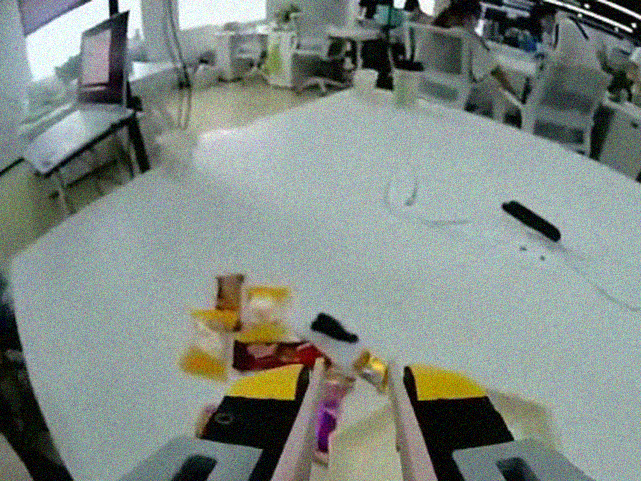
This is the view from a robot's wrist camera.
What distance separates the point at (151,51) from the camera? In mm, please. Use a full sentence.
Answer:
The point at (151,51) sits 3372 mm from the camera.
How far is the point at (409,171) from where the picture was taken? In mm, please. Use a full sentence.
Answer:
The point at (409,171) is at a depth of 579 mm.
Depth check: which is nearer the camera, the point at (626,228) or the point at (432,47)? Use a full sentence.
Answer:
The point at (626,228) and the point at (432,47) differ in depth, and the closer of them is the point at (626,228).
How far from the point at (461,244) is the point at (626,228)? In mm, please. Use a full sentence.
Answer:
Measured in 3D, the distance from the point at (626,228) to the point at (461,244) is 421 mm.
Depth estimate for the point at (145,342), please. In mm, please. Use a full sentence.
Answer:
The point at (145,342) is at a depth of 315 mm.
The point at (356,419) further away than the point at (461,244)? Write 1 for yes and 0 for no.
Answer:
0
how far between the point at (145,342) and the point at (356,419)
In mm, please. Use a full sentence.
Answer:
The distance from the point at (145,342) to the point at (356,419) is 242 mm.
